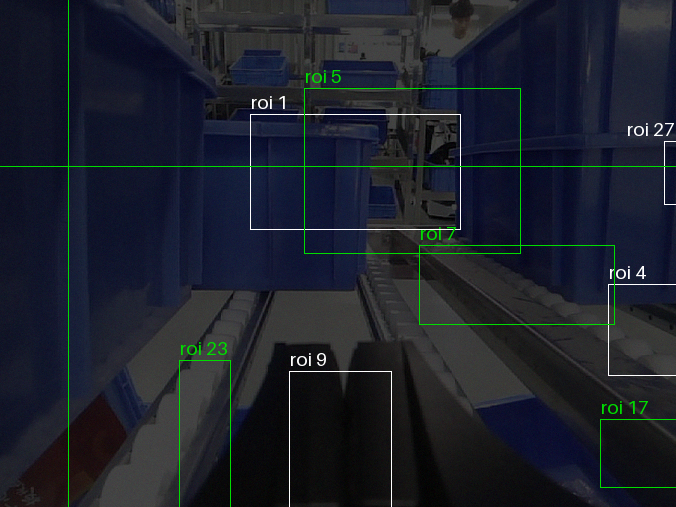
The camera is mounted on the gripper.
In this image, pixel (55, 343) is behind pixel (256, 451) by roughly 5.5 in.
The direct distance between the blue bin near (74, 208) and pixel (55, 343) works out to 2.2 in.
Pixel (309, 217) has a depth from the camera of 21.7 in.
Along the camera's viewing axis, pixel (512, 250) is 27.5 in out.
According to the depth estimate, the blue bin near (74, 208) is 8.3 in from the camera.
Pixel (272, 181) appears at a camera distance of 21.2 in.
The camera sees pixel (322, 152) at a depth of 21.1 in.
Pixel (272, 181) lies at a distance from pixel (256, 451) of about 18.5 in.
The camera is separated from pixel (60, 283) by 8.4 in.
